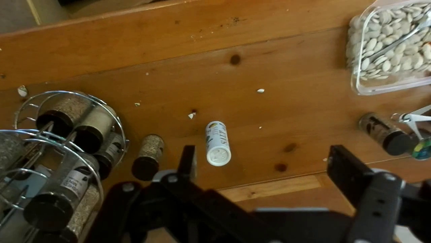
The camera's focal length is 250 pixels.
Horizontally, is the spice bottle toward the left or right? left
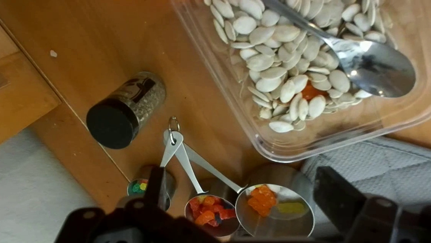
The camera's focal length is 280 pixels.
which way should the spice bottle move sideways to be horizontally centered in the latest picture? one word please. right
